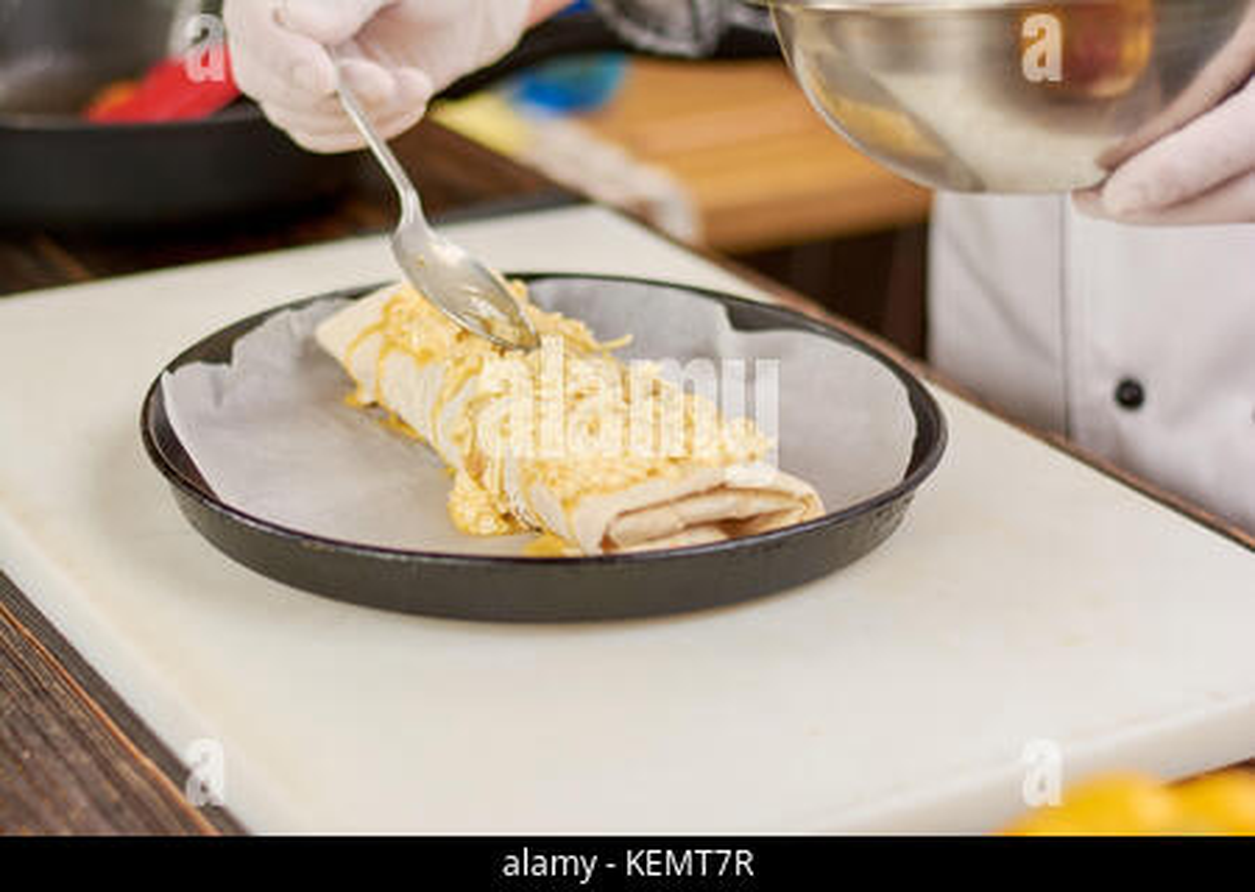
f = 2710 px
(1) which of the metal spoon and the black cast iron pan at (550, 575) does the camera see from farther away
Solution: the metal spoon
(2) How far does the burrito roll lie from the point of view of this shot? Round it.
Solution: 86 cm
(3) Would you mind estimating how wide the burrito roll is? Round it.
Solution: 7 cm
